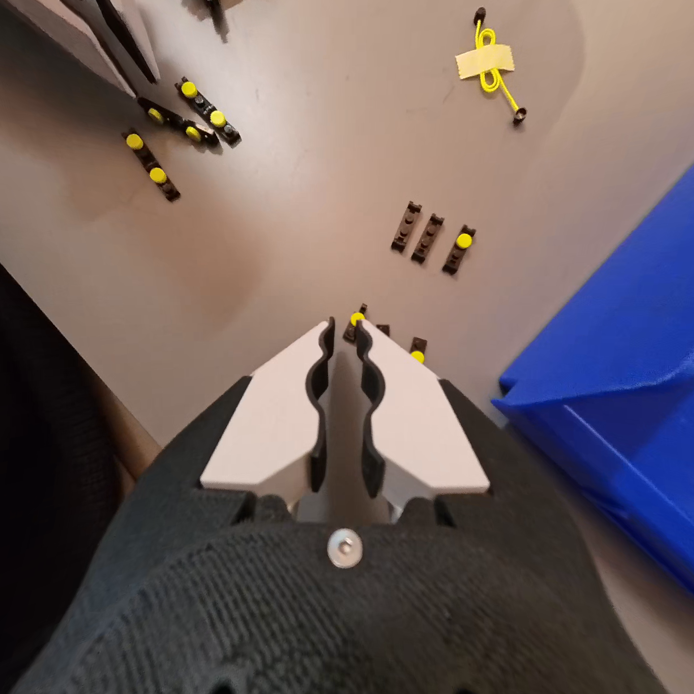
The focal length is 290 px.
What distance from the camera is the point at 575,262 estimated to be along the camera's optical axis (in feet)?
0.572

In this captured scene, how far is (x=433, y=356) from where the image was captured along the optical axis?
0.170 metres

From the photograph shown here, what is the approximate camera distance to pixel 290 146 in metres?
0.175

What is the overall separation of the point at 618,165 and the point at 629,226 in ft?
0.125

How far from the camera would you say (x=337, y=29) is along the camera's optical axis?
0.586ft

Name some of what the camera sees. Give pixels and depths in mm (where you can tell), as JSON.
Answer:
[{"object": "blue bin", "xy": [608, 375], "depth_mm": 91}, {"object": "yellow stud", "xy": [358, 317]}]

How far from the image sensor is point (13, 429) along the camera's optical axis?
0.147 meters

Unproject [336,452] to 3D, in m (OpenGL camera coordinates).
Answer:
(-0.006, -0.060, -0.166)

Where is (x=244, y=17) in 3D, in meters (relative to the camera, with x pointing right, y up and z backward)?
(-0.063, 0.201, -0.178)

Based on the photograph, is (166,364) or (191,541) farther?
(166,364)

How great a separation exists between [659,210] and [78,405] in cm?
35.4

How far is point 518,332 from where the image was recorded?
172mm

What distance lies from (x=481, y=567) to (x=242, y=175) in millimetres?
205

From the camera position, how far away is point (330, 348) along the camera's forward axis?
0.126 metres

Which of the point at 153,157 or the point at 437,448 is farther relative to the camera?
the point at 153,157

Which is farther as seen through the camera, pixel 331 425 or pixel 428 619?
pixel 331 425

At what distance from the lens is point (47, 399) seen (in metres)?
0.162

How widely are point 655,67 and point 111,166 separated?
1.107 feet
